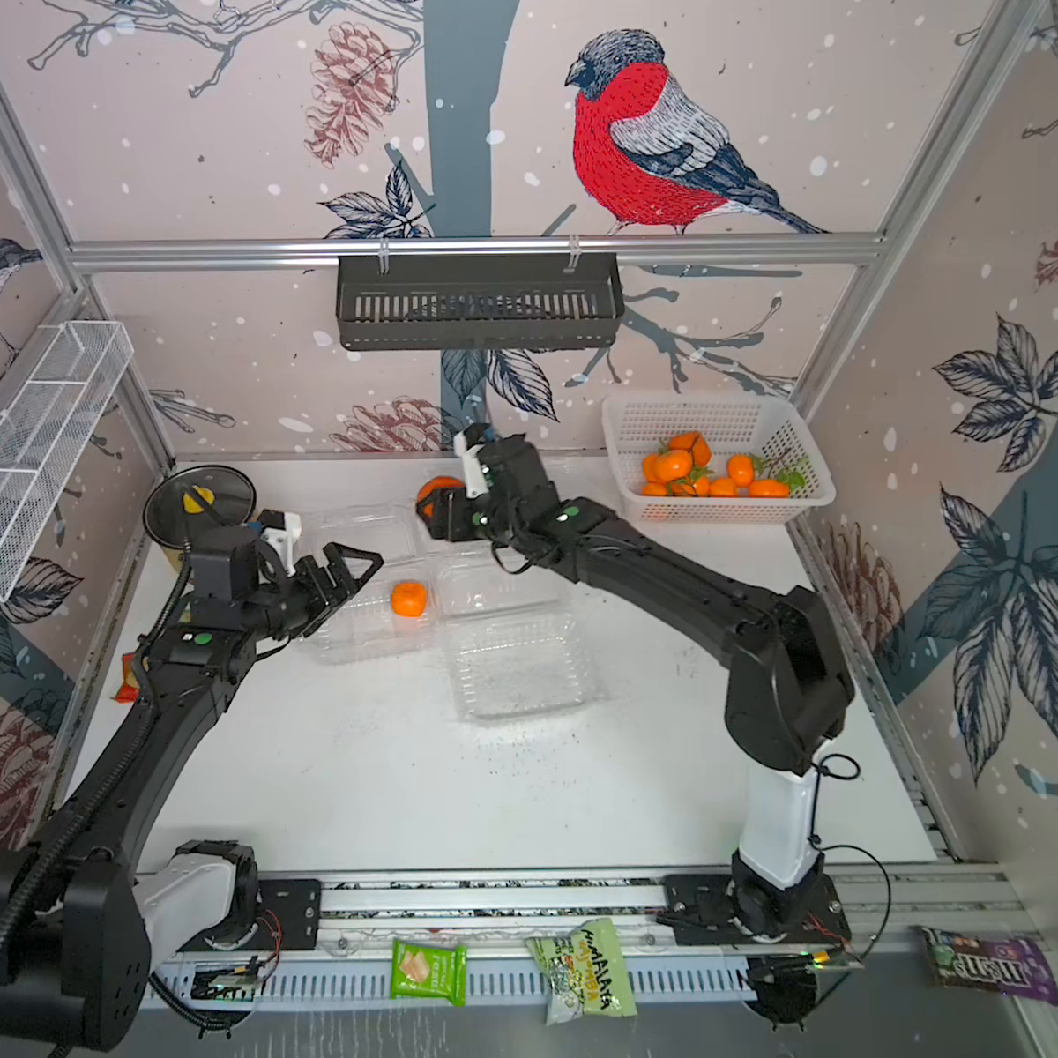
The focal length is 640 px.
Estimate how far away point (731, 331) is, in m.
1.082
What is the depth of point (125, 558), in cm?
114.8
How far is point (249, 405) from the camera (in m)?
1.187
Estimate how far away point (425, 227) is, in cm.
95.6
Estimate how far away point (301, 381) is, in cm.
115.5
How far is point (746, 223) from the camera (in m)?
0.944
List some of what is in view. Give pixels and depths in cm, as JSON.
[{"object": "reddish orange right container", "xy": [696, 443], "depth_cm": 114.3}, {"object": "black hanging wire basket", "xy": [554, 300], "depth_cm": 95.6}]
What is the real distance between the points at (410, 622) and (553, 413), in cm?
50.4
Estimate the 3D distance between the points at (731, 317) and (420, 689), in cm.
78.3
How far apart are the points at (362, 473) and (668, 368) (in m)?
0.603
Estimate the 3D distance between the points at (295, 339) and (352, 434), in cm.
22.5
